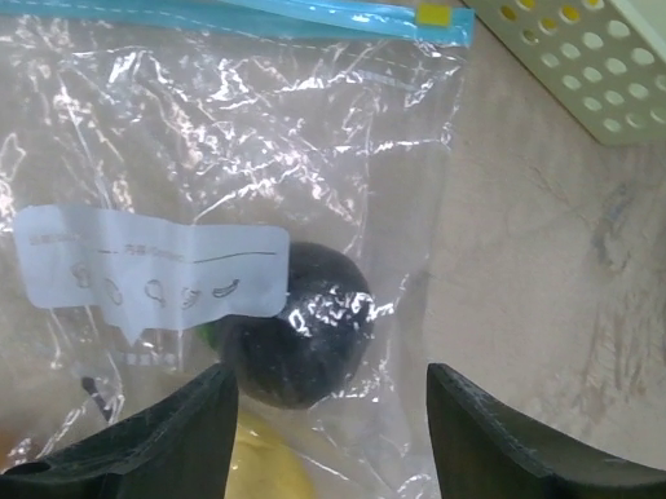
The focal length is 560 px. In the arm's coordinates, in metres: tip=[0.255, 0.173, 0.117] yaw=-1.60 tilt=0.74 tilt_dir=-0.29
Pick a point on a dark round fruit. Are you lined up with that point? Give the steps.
Dark round fruit: at (291, 353)
Where the gripper would land if lowered straight down: (297, 330)
Error right in the image ≈ -0.003 m
Error up in the image ≈ -0.009 m
Image right, in the arm's axes = (cos(yaw), sin(yaw)) = (cos(-1.60), sin(-1.60)) = (-0.029, -1.000)
Image up, in the arm's axes = (-sin(yaw), cos(yaw)) = (1.000, -0.029)
Move = error right × image right + error up × image up = -0.003 × (-0.029, -1.000) + (-0.009) × (1.000, -0.029) = (-0.009, 0.003) m
New position = tip + move = (0.255, 0.173) + (-0.009, 0.003) = (0.246, 0.176) m
Distance to move = √((-0.009)² + 0.003²) = 0.009 m
Lined up (within 0.02 m)? 0.009 < 0.02, so yes
